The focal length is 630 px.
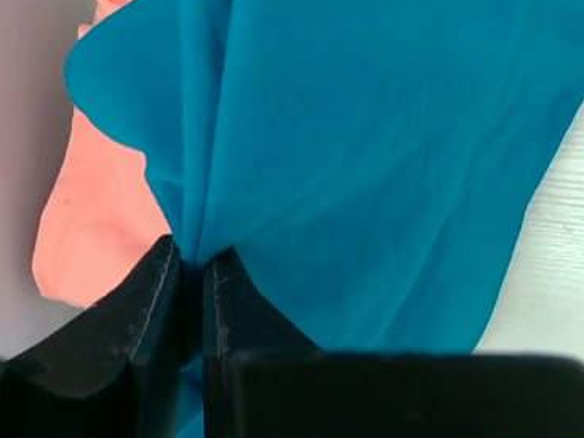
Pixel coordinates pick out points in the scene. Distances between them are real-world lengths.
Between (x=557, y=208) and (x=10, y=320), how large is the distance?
1.131 ft

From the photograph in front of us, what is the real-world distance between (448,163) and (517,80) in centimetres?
5.1

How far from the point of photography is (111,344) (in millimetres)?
81

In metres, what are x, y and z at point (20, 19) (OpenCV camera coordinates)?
(-0.182, -0.134, 0.394)

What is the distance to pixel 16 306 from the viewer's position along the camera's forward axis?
0.420m

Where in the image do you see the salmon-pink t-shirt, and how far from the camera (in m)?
[100,207], 0.390 m

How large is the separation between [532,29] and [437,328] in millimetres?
133

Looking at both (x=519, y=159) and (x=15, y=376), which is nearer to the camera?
(x=15, y=376)

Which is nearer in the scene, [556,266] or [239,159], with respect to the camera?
[239,159]

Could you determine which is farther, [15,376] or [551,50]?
[551,50]

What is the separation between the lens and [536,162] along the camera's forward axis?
31.1 centimetres

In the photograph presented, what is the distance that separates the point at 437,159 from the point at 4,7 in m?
0.299

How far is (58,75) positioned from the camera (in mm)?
437

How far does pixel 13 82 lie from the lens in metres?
0.396

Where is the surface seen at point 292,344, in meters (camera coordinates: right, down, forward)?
(0.000, 0.017, 0.085)

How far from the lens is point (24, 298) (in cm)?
42.7

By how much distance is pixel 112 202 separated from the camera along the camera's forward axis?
38.7cm

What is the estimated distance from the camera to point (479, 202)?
0.287 meters

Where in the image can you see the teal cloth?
[373, 88]
